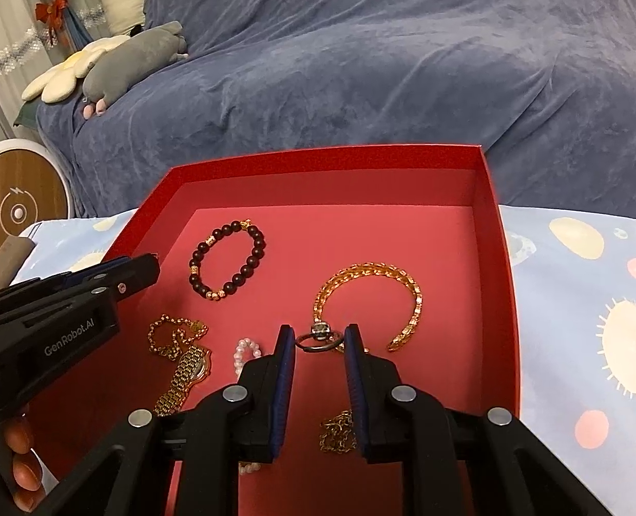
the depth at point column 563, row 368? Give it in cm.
11.6 centimeters
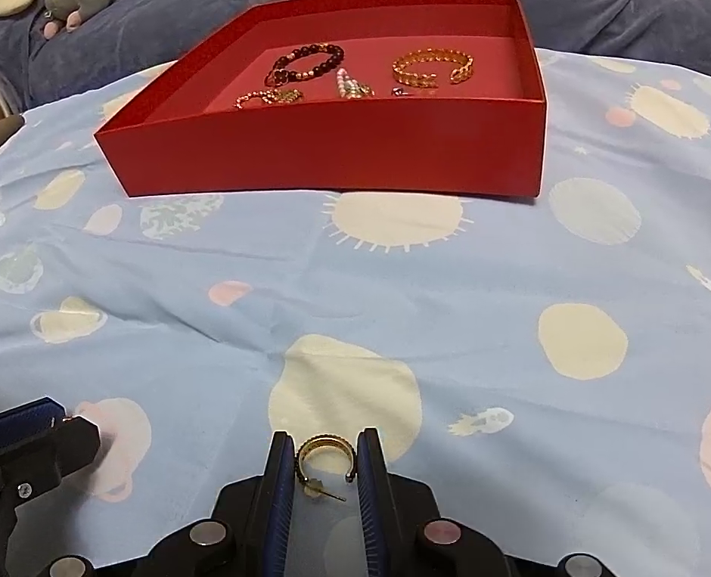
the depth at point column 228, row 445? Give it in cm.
14.5 centimeters
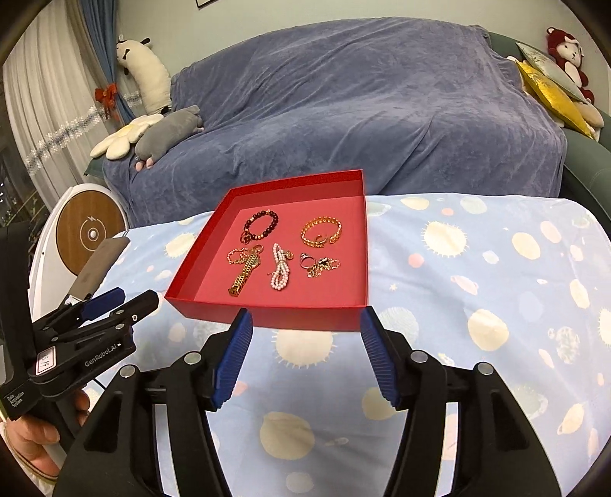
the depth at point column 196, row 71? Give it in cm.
110.2 centimeters
